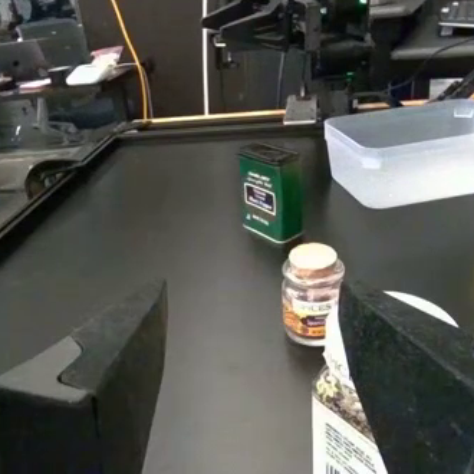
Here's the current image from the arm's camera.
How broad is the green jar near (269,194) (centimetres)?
From the image, the width of the green jar near (269,194) is estimated at 5.6 cm.
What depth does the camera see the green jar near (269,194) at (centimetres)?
The green jar near (269,194) appears at a camera distance of 42.3 cm.
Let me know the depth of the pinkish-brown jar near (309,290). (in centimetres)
The pinkish-brown jar near (309,290) appears at a camera distance of 29.1 cm.
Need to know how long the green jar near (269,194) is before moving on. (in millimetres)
In real life, the green jar near (269,194) is about 92 mm long.
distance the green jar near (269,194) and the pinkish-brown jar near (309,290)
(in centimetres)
A straight line from the green jar near (269,194) to the pinkish-brown jar near (309,290) would be 14.8 cm long.
